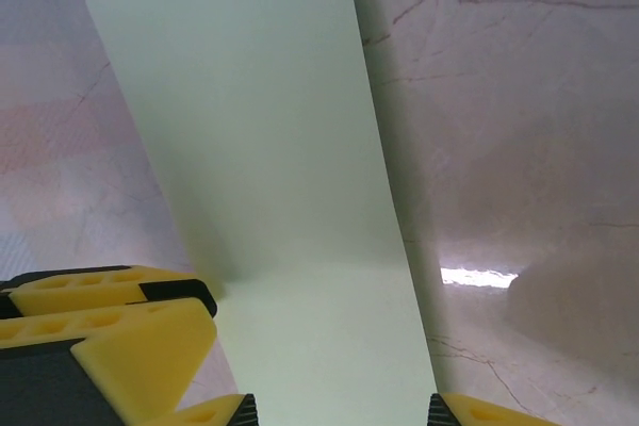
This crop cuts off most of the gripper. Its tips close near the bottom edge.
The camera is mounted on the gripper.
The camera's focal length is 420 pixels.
To center on the paper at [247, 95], the arm must translate left.
Depth-wise, along the approach, the paper lies in front of the fingers by 0.062 metres.
In the gripper frame, the paper's up/down displacement from the approach line is 0.061 metres up.
